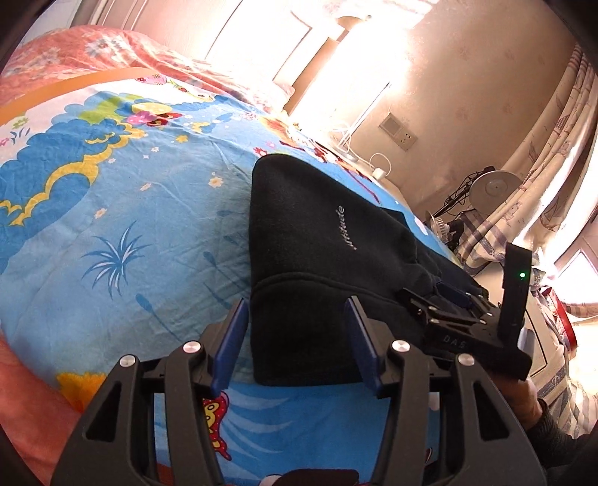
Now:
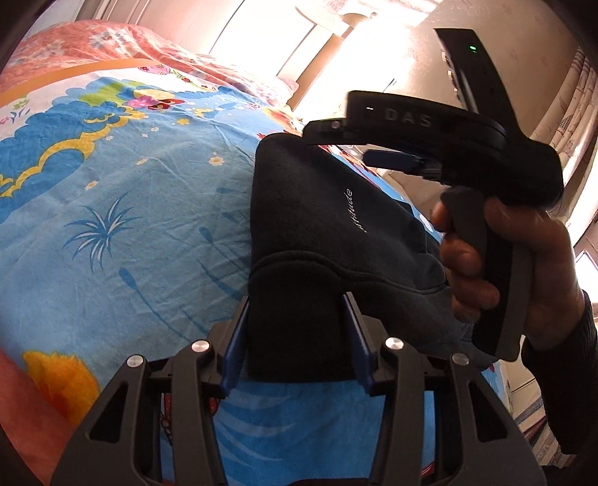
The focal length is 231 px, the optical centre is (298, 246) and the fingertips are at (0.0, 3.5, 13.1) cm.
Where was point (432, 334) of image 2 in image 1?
[418, 341]
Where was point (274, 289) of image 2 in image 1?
[271, 310]
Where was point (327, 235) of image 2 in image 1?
[317, 258]
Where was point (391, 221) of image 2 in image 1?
[382, 234]
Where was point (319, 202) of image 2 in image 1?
[311, 224]
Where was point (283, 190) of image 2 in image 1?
[278, 216]
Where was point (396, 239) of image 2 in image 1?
[386, 252]
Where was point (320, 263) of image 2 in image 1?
[313, 281]
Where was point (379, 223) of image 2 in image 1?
[370, 238]
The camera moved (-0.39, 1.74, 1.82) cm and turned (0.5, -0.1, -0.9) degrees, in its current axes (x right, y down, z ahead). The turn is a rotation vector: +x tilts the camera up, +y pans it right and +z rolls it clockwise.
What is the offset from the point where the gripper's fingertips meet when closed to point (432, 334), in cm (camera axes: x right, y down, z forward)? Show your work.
Same point in image 1: (418, 341)
Lens distortion: too large to triangulate
Depth ≈ 16.1 cm
Right of the camera ≈ 11.3 cm
Down from the camera ≈ 7.4 cm
From the fingertips = (right, down, depth) − fingertips = (11.3, 7.4, 16.1) − (0.0, 3.5, 13.1) = (11.3, 3.9, 3.0) cm
Between the fingers? no
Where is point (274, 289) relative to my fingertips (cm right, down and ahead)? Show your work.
Same point in image 1: (271, 310)
Lens distortion: small
Without the rotation = (271, 310) rotated by (-0.5, 0.1, 0.9) degrees = (270, 312)
Disparity in y = 312 − 289 = 23 px
Pixels from centre = 312 − 246 = 66 px
Depth = (focal length × move down − pixels from centre × move ahead) ÷ disparity = (231 × 1.74 − 66 × 1.82) ÷ 23 = (401.94 − 120.12) ÷ 23 = 281.82 ÷ 23 = 12.3 cm
Right of the camera = (x − centre x) × depth ÷ focal length = (274 − 298) × 12.3 ÷ 231 = -1.3 cm
Down from the camera = (y − centre y) × depth ÷ focal length = (289 − 246) × 12.3 ÷ 231 = 2.3 cm
From the fingertips = (right, down, depth) − fingertips = (-1.3, 2.3, 12.3) − (0.0, 3.5, 13.1) = (-1.3, -1.2, -0.8) cm
Between the fingers? maybe
